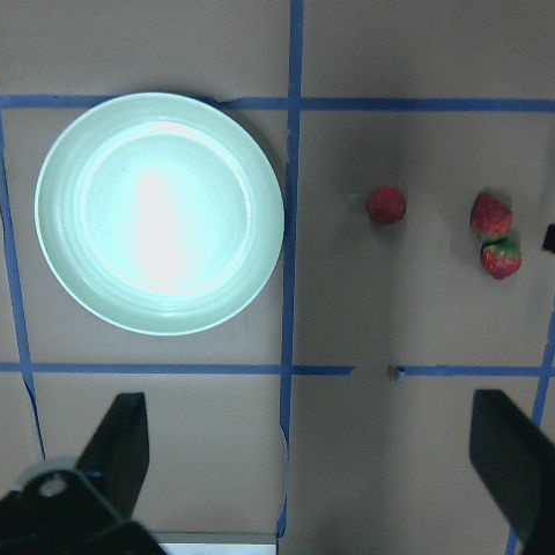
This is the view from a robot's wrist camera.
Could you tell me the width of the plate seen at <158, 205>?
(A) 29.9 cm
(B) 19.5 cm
B
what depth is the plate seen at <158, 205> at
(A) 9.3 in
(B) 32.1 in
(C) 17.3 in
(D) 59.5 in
C
